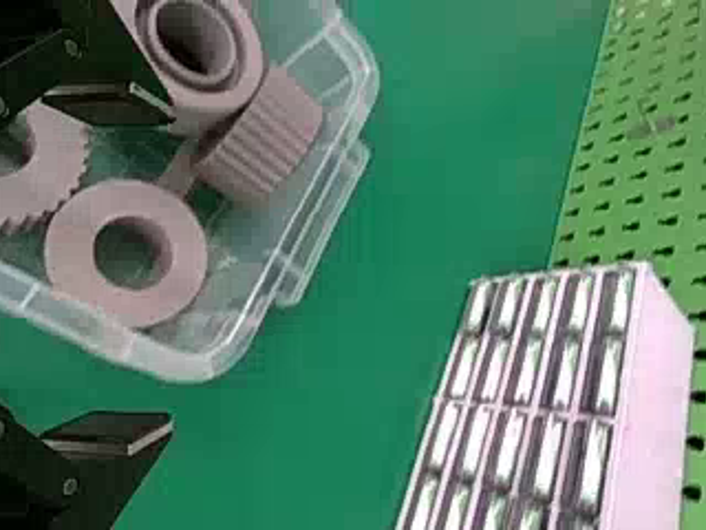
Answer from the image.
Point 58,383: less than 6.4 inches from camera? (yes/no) No
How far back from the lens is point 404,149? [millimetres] 585 millimetres or so.
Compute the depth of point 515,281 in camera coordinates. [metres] Looks like 0.551 metres.
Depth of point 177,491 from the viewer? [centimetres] I'd estimate 38.3 centimetres.
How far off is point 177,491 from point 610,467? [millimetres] Somewhere around 349 millimetres.
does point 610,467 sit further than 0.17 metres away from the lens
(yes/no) Yes
